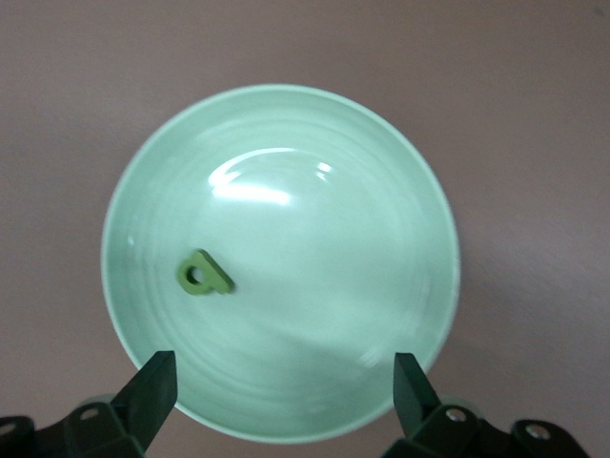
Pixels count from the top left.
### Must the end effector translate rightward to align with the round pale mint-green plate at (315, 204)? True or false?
true

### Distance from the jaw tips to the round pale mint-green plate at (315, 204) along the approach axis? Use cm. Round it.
It's 6 cm.

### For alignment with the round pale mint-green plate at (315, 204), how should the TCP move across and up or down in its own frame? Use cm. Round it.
It's 1 cm to the right and 7 cm up.

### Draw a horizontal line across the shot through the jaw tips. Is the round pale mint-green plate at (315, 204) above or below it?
The round pale mint-green plate at (315, 204) appears above the jaw tips in the shot.

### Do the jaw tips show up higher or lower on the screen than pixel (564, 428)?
The jaw tips are higher in the image.

